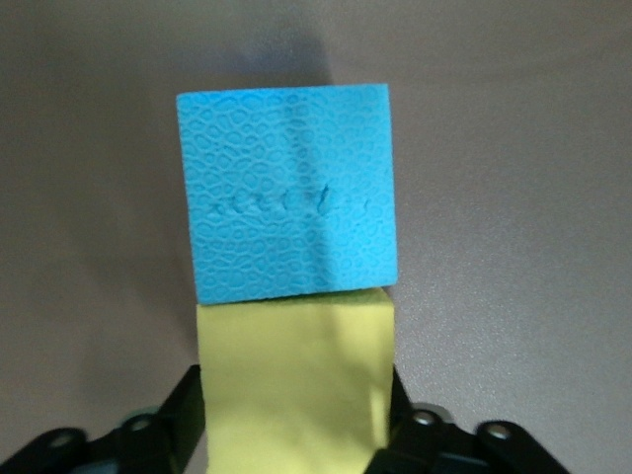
Query: How far should the fingers shift up or down, in the wrist frame, to be in line with the yellow block at (297, 369)? Use a full sentence.
Result: Viewed through the wrist-mounted camera, the yellow block at (297, 369) is displaced vertically from the gripper's boresight by 2.4 centimetres up.
Query: Tell me the sideways distance I'd have to cover to line up with the yellow block at (297, 369). Use a full sentence.
Result: Measured sideways from the fingers, the position of the yellow block at (297, 369) is 0.4 centimetres right.
Query: Robot, how far are your fingertips from the light blue block at (288, 167)? Use a full sentence.
Result: The gap between the jaw tips and the light blue block at (288, 167) is about 9.7 centimetres.
